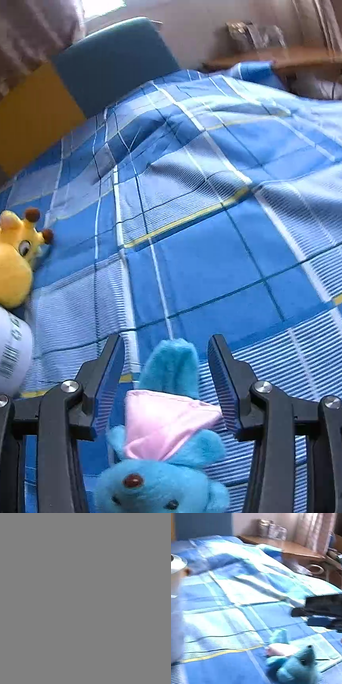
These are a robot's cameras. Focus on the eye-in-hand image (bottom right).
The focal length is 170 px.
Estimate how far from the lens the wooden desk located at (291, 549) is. 1237 millimetres
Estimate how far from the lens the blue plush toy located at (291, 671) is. 238 millimetres
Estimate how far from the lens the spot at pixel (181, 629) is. 253 millimetres
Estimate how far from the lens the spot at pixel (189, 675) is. 237 millimetres
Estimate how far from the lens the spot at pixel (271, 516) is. 1503 millimetres
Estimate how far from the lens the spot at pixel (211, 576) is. 584 millimetres
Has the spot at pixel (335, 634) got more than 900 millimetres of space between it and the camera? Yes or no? no
